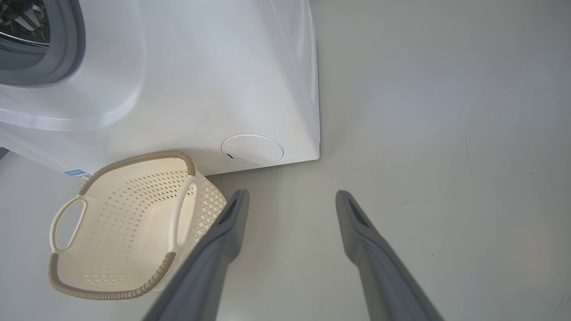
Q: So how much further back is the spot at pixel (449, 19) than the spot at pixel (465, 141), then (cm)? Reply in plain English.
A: About 14.3 centimeters.
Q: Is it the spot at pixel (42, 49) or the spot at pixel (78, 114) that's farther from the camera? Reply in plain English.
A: The spot at pixel (78, 114) is further away.
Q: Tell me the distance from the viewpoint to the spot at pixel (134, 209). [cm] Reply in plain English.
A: Approximately 47.2 centimeters.
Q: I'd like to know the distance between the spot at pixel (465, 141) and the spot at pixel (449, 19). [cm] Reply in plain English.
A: approx 33.3 centimeters
